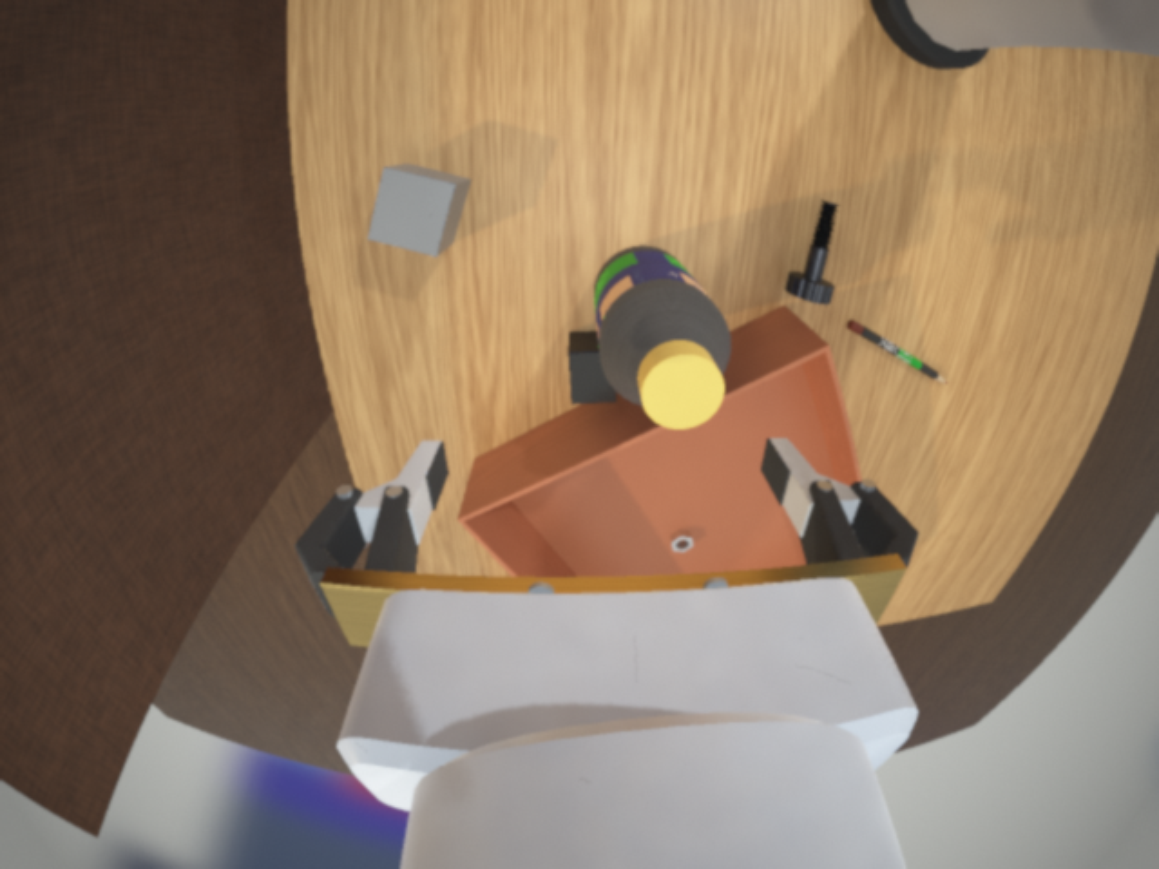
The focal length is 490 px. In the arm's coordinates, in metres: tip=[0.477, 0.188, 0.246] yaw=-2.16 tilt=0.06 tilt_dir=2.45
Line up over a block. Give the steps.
Block: at (587, 370)
Going straight down, the gripper lands at: (594, 307)
Error right in the image ≈ -0.004 m
Error up in the image ≈ -0.026 m
Image right, in the arm's axes = (cos(yaw), sin(yaw)) = (cos(-2.16), sin(-2.16)) = (-0.556, -0.831)
Image up, in the arm's axes = (-sin(yaw), cos(yaw)) = (0.831, -0.556)
Move = error right · image right + error up · image up = -0.004 · (-0.556, -0.831) + (-0.026) · (0.831, -0.556) = (-0.019, 0.018) m
Target = tip + move = (0.477, 0.188) + (-0.019, 0.018) = (0.458, 0.206) m
Distance to move = √((-0.019)² + 0.018²) = 0.026 m
Already lined up (within 0.02 m)? 0.026 ≥ 0.02, so no
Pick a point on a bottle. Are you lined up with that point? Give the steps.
Bottle: at (660, 337)
Going straight down, the gripper lands at: (594, 307)
Error right in the image ≈ 0.022 m
Error up in the image ≈ 0.023 m, ignoring height (the point only appears below the landing spot because of the viewpoint)
Image right, in the arm's axes = (cos(yaw), sin(yaw)) = (cos(-2.16), sin(-2.16)) = (-0.556, -0.831)
Image up, in the arm's axes = (-sin(yaw), cos(yaw)) = (0.831, -0.556)
Move = error right · image right + error up · image up = 0.022 · (-0.556, -0.831) + 0.023 · (0.831, -0.556) = (0.007, -0.031) m
Target = tip + move = (0.477, 0.188) + (0.007, -0.031) = (0.484, 0.157) m
Distance to move = √(0.007² + (-0.031)²) = 0.032 m
Lined up (within 0.02 m)? 0.032 ≥ 0.02, so no
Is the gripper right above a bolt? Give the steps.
Bolt: at (815, 261)
Going straight down, the gripper lands at: (594, 307)
Error right in the image ≈ 0.124 m
Error up in the image ≈ 0.039 m
Image right, in the arm's axes = (cos(yaw), sin(yaw)) = (cos(-2.16), sin(-2.16)) = (-0.556, -0.831)
Image up, in the arm's axes = (-sin(yaw), cos(yaw)) = (0.831, -0.556)
Move = error right · image right + error up · image up = 0.124 · (-0.556, -0.831) + 0.039 · (0.831, -0.556) = (-0.037, -0.125) m
Target = tip + move = (0.477, 0.188) + (-0.037, -0.125) = (0.440, 0.063) m
Distance to move = √((-0.037)² + (-0.125)²) = 0.130 m
Lined up (within 0.02 m)? 0.130 ≥ 0.02, so no
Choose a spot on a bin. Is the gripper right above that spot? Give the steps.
Bin: at (667, 471)
Going straight down, the gripper lands at: (594, 307)
Error right in the image ≈ 0.053 m
Error up in the image ≈ -0.117 m
Image right, in the arm's axes = (cos(yaw), sin(yaw)) = (cos(-2.16), sin(-2.16)) = (-0.556, -0.831)
Image up, in the arm's axes = (-sin(yaw), cos(yaw)) = (0.831, -0.556)
Move = error right · image right + error up · image up = 0.053 · (-0.556, -0.831) + (-0.117) · (0.831, -0.556) = (-0.127, 0.021) m
Target = tip + move = (0.477, 0.188) + (-0.127, 0.021) = (0.350, 0.209) m
Distance to move = √((-0.127)² + 0.021²) = 0.129 m
Lined up (within 0.02 m)? 0.129 ≥ 0.02, so no
